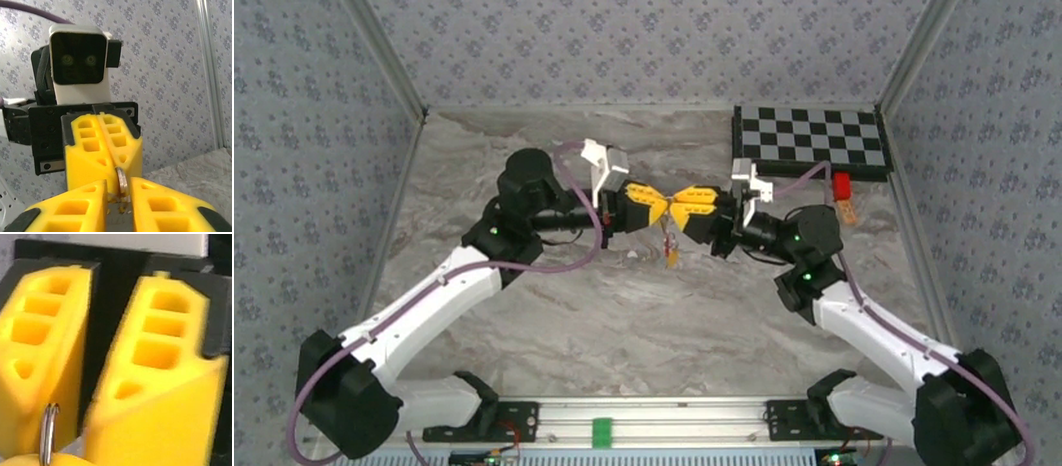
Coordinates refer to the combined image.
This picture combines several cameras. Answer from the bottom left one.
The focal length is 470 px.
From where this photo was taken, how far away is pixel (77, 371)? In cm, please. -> It's roughly 13.8 cm from the lens.
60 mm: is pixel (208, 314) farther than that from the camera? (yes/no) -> yes
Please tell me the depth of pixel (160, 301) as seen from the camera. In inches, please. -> Roughly 5.4 in.
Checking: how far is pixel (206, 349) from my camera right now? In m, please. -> Maybe 0.116 m.
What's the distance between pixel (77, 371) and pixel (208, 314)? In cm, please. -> They're about 4.0 cm apart.
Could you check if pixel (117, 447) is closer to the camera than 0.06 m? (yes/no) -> no
